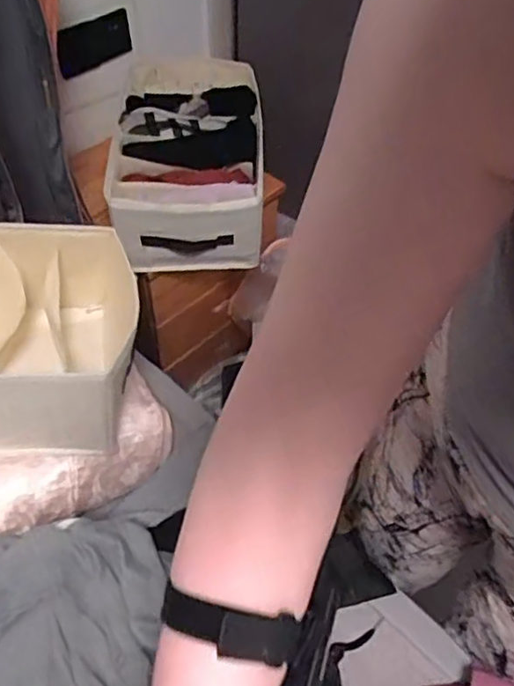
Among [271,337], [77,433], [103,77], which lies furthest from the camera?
[103,77]

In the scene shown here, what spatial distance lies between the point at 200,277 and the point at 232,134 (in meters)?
0.297

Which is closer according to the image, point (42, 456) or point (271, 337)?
point (271, 337)

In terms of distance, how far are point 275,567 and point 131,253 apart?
0.828m

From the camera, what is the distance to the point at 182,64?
1.313m

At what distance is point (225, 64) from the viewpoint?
51.31 inches

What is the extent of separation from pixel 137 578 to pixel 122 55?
1.084 metres

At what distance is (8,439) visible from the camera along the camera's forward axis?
2.548 ft

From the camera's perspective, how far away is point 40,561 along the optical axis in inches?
27.09

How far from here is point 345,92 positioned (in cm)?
27.0

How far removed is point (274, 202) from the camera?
135.5 cm

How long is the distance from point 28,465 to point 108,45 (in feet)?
2.984

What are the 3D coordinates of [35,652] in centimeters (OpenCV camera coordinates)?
(-22.7, 31.7, 65.8)

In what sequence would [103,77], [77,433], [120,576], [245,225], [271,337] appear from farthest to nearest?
[103,77]
[245,225]
[77,433]
[120,576]
[271,337]

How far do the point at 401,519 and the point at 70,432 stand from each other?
1.353 feet

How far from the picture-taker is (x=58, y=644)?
2.155 ft

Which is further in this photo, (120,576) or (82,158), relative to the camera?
(82,158)

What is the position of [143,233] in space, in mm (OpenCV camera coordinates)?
(-191, -185, 1057)

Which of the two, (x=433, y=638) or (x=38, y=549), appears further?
(x=433, y=638)

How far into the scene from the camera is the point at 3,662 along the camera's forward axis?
660 mm

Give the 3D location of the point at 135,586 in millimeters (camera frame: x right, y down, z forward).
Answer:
(-130, 259, 680)

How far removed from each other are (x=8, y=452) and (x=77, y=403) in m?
0.136

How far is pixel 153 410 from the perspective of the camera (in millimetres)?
876
